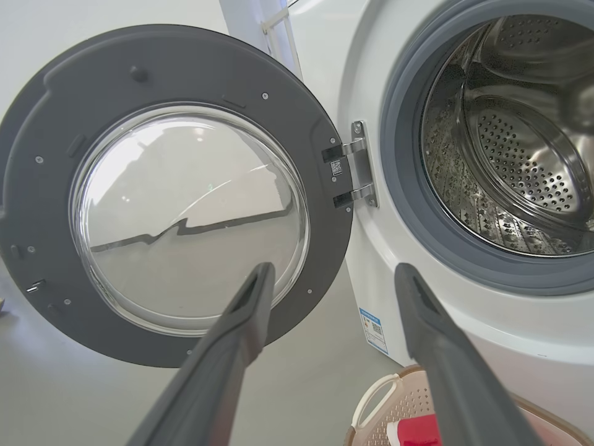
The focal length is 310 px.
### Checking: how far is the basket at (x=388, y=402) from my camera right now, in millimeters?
Approximately 425mm

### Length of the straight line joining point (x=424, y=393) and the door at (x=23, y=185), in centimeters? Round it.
Approximately 58cm

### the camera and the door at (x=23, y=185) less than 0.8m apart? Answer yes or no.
Yes

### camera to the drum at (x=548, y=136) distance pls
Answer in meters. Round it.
Approximately 0.48m

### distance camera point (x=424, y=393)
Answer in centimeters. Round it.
Approximately 45cm

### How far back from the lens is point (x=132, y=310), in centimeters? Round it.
Approximately 39cm

